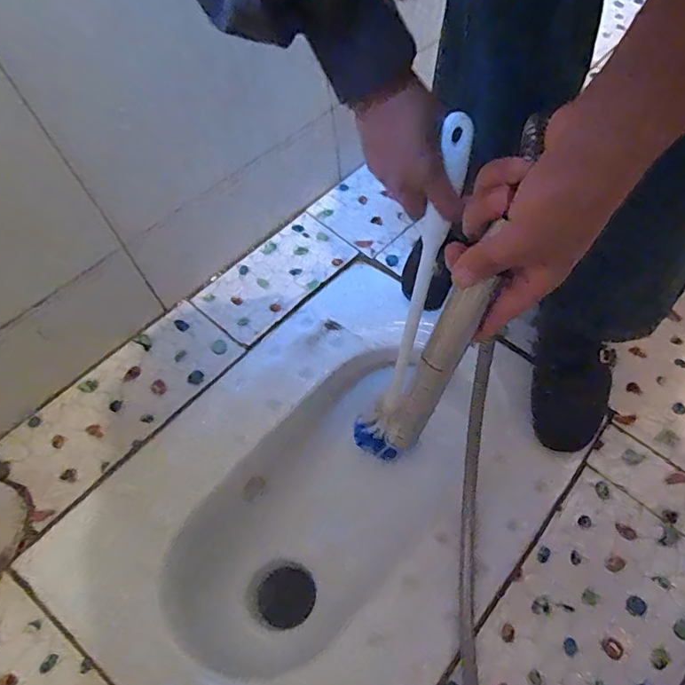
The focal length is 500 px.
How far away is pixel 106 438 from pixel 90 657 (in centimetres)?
23.2

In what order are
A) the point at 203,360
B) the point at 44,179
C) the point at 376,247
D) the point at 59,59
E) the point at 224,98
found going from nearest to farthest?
the point at 59,59
the point at 44,179
the point at 224,98
the point at 203,360
the point at 376,247

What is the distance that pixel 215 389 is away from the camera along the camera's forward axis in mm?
657

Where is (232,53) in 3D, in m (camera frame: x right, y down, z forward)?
(-0.107, -0.297, 0.590)

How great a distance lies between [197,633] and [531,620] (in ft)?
1.130

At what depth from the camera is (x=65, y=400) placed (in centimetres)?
65.5

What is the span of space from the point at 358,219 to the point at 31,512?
1.809ft

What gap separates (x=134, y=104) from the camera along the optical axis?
54.5cm

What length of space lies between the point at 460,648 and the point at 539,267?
1.276 ft

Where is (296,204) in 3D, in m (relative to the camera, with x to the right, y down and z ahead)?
(-0.058, -0.196, 0.780)

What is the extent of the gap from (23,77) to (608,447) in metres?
0.652

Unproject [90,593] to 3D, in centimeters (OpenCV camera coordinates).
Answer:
(-25.1, 25.8, 53.5)

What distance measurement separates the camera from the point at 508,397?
56.4cm

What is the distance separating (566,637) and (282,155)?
26.20 inches

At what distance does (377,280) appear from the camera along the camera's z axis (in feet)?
2.337

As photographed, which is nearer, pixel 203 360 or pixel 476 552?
pixel 476 552

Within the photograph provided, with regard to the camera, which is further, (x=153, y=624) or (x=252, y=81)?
(x=252, y=81)

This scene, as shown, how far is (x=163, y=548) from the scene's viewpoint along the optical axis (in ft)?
1.822

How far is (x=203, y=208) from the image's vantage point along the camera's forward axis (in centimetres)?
66.6

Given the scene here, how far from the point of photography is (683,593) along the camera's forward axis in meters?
0.442

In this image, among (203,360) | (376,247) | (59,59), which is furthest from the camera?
(376,247)

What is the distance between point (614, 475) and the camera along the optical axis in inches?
20.50
